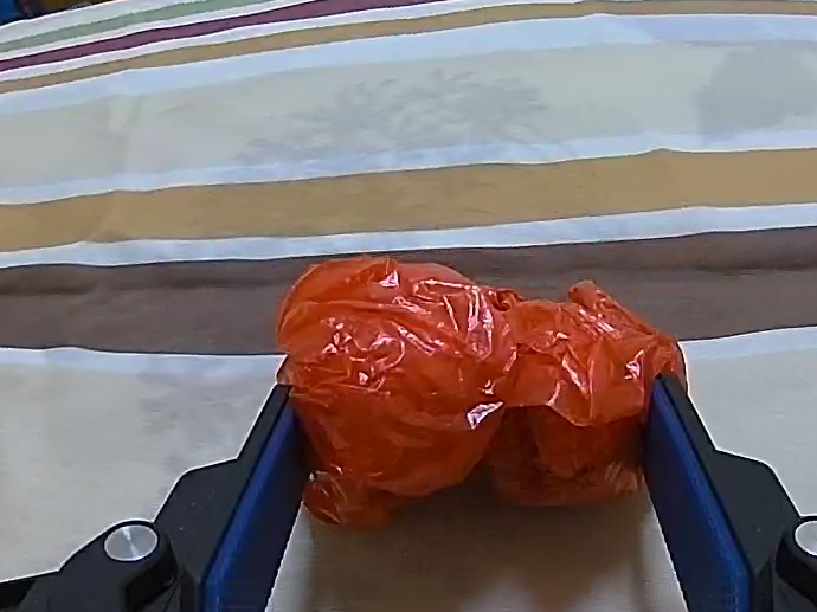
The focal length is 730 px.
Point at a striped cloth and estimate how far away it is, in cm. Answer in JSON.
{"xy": [5, 285], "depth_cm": 18.6}
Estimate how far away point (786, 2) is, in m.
0.24
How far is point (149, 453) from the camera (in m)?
0.14
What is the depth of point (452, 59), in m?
0.24
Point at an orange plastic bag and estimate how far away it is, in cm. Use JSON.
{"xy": [419, 377], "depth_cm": 10.4}
